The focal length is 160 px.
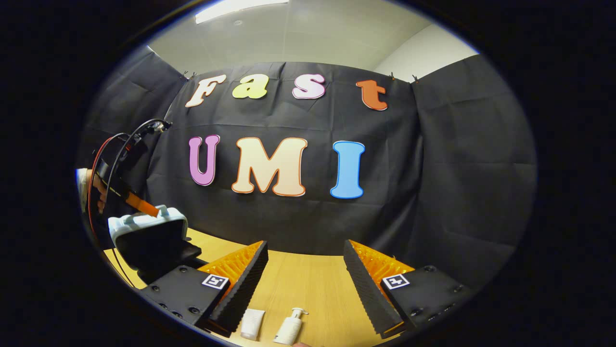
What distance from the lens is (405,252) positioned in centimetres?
68.4

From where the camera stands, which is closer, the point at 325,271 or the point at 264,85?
the point at 325,271

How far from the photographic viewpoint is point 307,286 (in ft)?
1.403

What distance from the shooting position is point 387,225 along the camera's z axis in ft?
2.297

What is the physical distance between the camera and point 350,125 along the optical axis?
0.733 meters

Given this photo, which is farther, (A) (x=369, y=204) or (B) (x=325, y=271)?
(A) (x=369, y=204)

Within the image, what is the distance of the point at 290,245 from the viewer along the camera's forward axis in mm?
705

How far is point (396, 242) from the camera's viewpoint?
0.689 m

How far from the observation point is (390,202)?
68.8 centimetres

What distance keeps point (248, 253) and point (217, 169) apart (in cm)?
72.8

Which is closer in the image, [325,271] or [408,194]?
[325,271]

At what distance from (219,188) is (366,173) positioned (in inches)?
29.49

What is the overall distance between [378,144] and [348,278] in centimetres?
72.4

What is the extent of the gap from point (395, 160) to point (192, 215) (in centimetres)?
120.9

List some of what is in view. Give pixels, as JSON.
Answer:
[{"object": "white room wall", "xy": [423, 50]}, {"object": "bright rectangular ceiling light panel", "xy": [236, 7]}]

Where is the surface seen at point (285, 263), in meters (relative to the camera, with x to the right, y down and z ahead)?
(-0.098, 0.436, 0.591)

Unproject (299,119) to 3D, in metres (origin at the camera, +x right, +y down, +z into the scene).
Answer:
(-0.042, -0.348, 0.743)

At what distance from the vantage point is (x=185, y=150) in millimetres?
704
